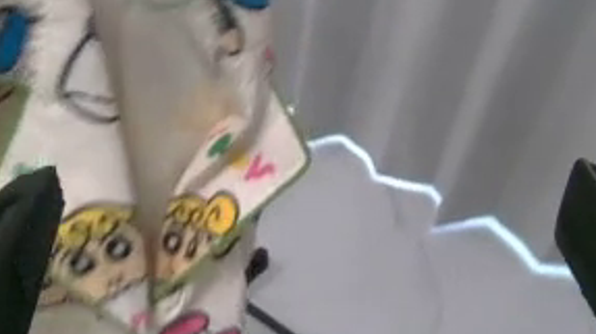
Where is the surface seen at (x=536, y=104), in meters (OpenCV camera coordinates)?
(0.460, -0.119, 1.328)

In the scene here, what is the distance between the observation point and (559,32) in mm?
1228

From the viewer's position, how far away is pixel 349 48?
4.956ft

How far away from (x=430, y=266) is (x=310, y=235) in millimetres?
268

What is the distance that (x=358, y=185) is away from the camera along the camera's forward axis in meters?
1.603

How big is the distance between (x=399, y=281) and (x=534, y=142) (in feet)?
1.290

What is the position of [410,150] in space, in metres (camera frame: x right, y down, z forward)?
(0.254, -0.036, 1.556)

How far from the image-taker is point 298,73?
1603mm

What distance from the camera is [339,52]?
1.522 meters

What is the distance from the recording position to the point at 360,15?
4.756 ft

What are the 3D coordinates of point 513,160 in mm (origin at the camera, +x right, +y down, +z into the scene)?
(447, -11, 1420)

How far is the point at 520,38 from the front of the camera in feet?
4.169

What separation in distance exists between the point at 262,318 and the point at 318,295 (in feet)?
0.445

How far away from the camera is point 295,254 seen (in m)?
1.431

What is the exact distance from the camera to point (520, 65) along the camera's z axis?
1.295 m

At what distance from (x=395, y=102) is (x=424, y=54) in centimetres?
14.2
